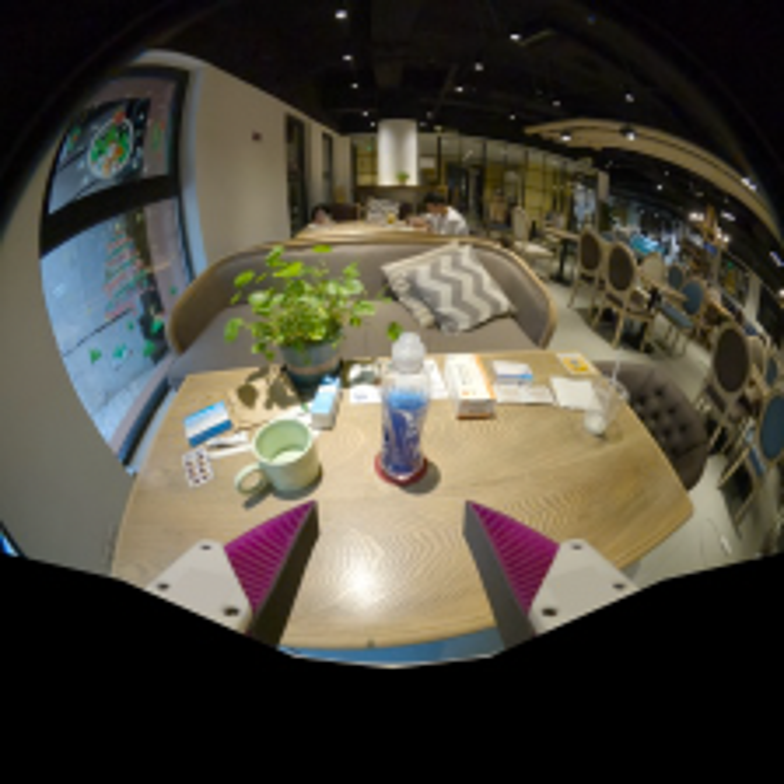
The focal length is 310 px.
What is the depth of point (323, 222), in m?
2.950
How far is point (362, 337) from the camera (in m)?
1.277
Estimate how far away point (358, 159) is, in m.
4.773
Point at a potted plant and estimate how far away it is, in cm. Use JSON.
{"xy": [306, 316], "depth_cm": 55.2}
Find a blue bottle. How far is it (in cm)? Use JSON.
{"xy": [407, 386], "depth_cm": 36.8}
